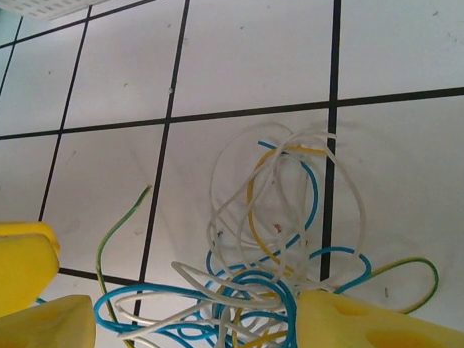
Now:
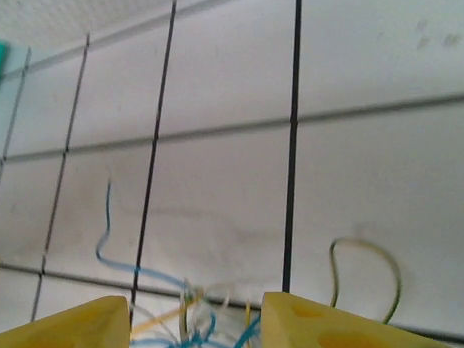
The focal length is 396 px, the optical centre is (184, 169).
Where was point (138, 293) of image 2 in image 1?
[146, 288]
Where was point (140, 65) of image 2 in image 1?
[150, 40]
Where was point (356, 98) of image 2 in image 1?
[406, 80]
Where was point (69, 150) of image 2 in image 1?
[65, 130]
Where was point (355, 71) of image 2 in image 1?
[404, 51]
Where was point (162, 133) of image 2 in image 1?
[175, 114]
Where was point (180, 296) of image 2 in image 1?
[196, 292]
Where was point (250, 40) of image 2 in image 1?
[280, 15]
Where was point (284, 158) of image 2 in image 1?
[321, 144]
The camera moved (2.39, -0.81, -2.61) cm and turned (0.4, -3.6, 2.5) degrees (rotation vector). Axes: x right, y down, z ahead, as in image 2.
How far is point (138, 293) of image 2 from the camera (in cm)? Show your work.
Same point in image 1: (146, 288)
Lens distortion: small
With the camera's turn undone = (146, 288) rotated by (-0.4, 3.6, -2.5) degrees = (176, 292)
Parallax in x = 176 - 138 = 38 px
Pixels from centre = 176 - 184 = -8 px
Depth = (focal length * move right - pixels from centre * move ahead) / parallax = (396 * 2.39 - (-8) * (-2.61)) / 38 = (946.44 - 20.88) / 38 = 925.56 / 38 = 24.4 cm
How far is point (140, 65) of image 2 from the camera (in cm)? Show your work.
Same point in image 1: (150, 40)
Lens distortion: small
With the camera's turn undone = (150, 40) rotated by (-0.4, 3.6, -2.5) degrees = (170, 45)
Parallax in x = 170 - 140 = 30 px
Pixels from centre = 170 - 184 = -14 px
Depth = (focal length * move right - pixels from centre * move ahead) / parallax = (396 * 2.39 - (-14) * (-2.61)) / 30 = (946.44 - 36.54) / 30 = 909.9 / 30 = 30.3 cm
